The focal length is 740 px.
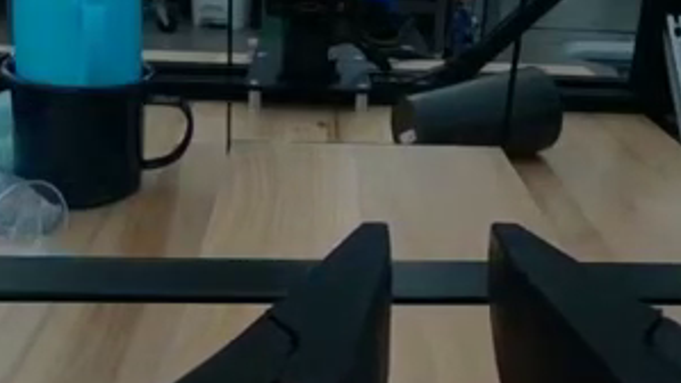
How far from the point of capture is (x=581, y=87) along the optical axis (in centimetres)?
80.6

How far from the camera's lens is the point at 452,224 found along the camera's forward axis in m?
0.435

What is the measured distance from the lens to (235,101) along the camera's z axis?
76.1 cm

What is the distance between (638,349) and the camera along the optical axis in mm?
67

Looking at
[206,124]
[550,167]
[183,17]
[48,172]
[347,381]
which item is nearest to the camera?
[347,381]

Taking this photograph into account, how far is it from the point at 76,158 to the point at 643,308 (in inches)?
19.12

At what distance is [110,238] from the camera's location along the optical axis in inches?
19.45

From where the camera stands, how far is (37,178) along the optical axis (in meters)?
0.519

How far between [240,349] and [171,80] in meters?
0.736

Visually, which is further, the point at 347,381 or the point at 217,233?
the point at 217,233

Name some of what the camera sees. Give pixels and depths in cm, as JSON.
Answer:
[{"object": "navy mug", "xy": [87, 131], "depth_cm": 50.4}]

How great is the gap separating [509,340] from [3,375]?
338 millimetres

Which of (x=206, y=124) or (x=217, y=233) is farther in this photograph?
(x=206, y=124)

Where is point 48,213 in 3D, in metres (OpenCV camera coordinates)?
(-0.186, 0.013, 0.485)

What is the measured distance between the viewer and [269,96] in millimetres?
755

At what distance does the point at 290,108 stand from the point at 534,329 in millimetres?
672

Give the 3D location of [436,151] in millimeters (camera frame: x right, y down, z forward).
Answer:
(70, -30, 535)

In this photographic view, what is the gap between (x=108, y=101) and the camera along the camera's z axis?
0.501 m
